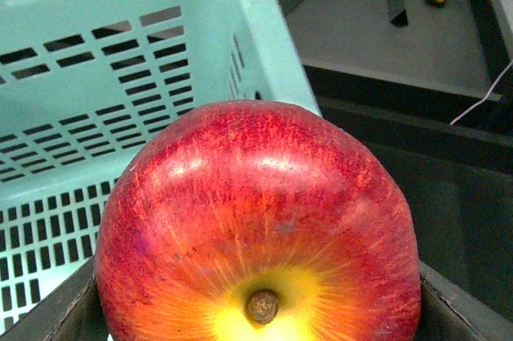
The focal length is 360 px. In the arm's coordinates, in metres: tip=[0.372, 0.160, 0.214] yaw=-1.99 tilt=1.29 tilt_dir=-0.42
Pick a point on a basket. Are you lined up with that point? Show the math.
Basket: at (63, 65)
Where the gripper would land if lowered straight down: (252, 260)
Gap right in the picture ≈ -0.122 m
Gap up in the picture ≈ 0.176 m
Picture right, in the arm's axes = (cos(yaw), sin(yaw)) = (cos(-1.99), sin(-1.99)) = (-0.407, -0.913)
Picture up, in the arm's axes = (-sin(yaw), cos(yaw)) = (0.913, -0.407)
Move = gap right × picture right + gap up × picture up = -0.122 × (-0.407, -0.913) + 0.176 × (0.913, -0.407) = (0.210, 0.040) m
Target = tip + move = (0.372, 0.160) + (0.210, 0.040) = (0.582, 0.200) m
Distance to move = √(0.210² + 0.040²) = 0.214 m
Lined up (within 0.02 m)? 0.214 ≥ 0.02, so no
